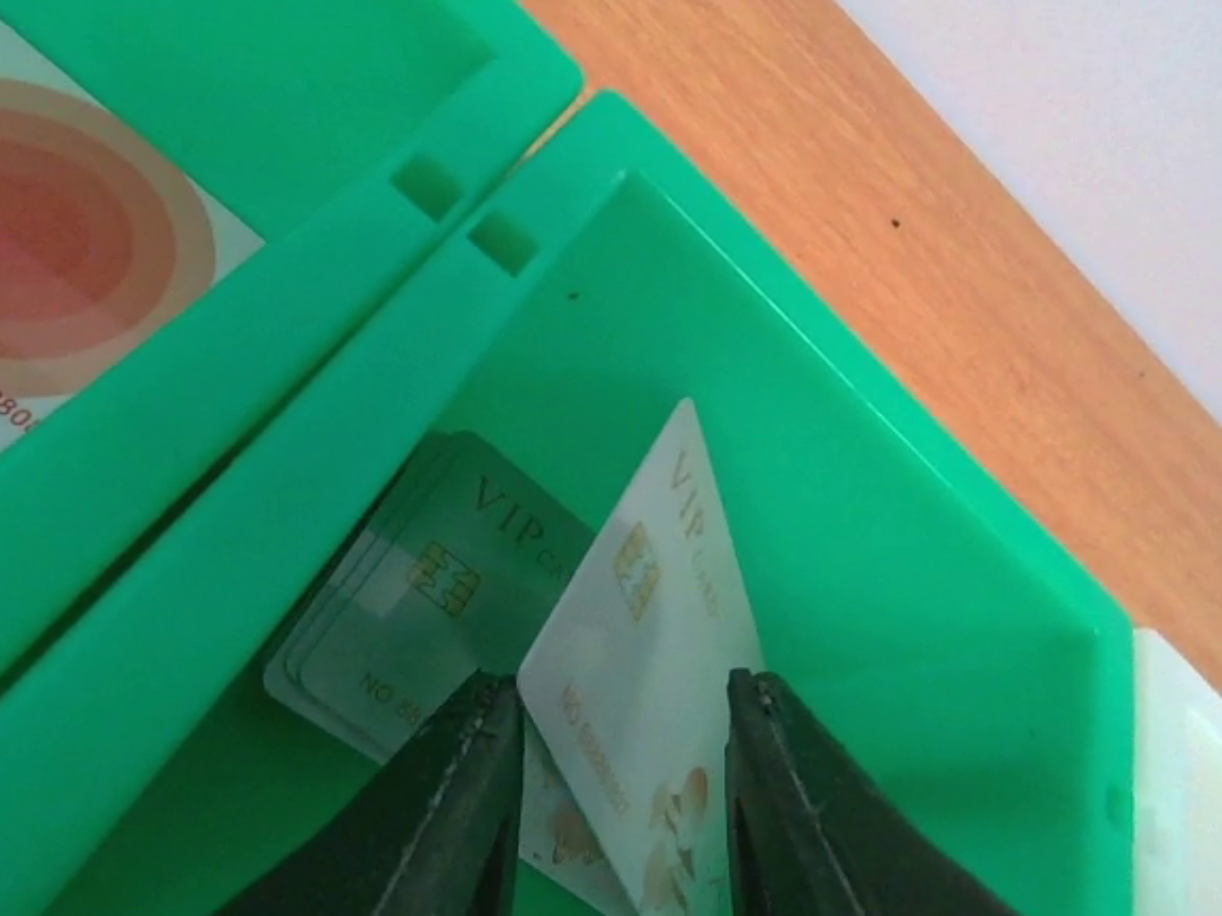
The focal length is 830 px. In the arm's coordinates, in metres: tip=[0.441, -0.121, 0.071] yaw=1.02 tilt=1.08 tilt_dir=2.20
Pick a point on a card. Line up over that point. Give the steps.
Card: at (638, 647)
Going straight down, the gripper lands at: (597, 728)
Error right in the image: about 0.009 m
Error up in the image: about 0.012 m
Image right, in the arm's axes = (cos(yaw), sin(yaw)) = (cos(1.02), sin(1.02)) = (0.523, 0.852)
Image up, in the arm's axes = (-sin(yaw), cos(yaw)) = (-0.852, 0.523)
Move = error right * image right + error up * image up = 0.009 * (0.523, 0.852) + 0.012 * (-0.852, 0.523) = (-0.006, 0.014) m
Target = tip + move = (0.441, -0.121) + (-0.006, 0.014) = (0.435, -0.107) m
Length of the move = sqrt((-0.006)^2 + 0.014^2) = 0.015 m
Lined up to begin with (within 0.02 m)? 0.015 < 0.02, so yes
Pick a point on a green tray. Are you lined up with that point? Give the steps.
Green tray: at (606, 290)
Going straight down, the gripper lands at: (597, 728)
Error right in the image: about -0.005 m
Error up in the image: about 0.058 m
Image right, in the arm's axes = (cos(yaw), sin(yaw)) = (cos(1.02), sin(1.02)) = (0.523, 0.852)
Image up, in the arm's axes = (-sin(yaw), cos(yaw)) = (-0.852, 0.523)
Move = error right * image right + error up * image up = -0.005 * (0.523, 0.852) + 0.058 * (-0.852, 0.523) = (-0.052, 0.026) m
Target = tip + move = (0.441, -0.121) + (-0.052, 0.026) = (0.389, -0.095) m
Length of the move = sqrt((-0.052)^2 + 0.026^2) = 0.058 m
Lined up (within 0.02 m)? 0.058 >= 0.02, so no
